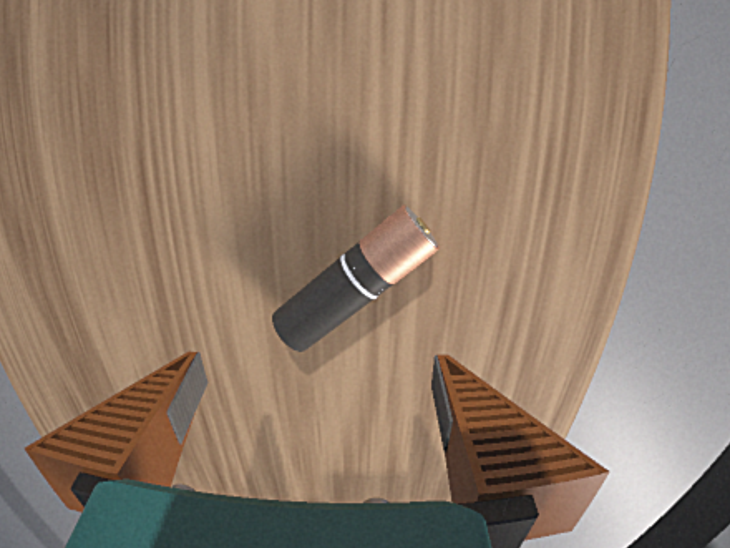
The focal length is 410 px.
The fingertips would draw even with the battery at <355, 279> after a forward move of 3.5 centimetres.
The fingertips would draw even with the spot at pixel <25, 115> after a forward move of 5.4 centimetres.
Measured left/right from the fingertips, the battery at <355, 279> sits 1.2 centimetres to the right.
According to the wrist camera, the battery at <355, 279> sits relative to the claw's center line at 1.4 centimetres up.
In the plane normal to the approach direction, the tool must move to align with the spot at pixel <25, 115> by 14.0 centimetres to the left and 8.5 centimetres up.
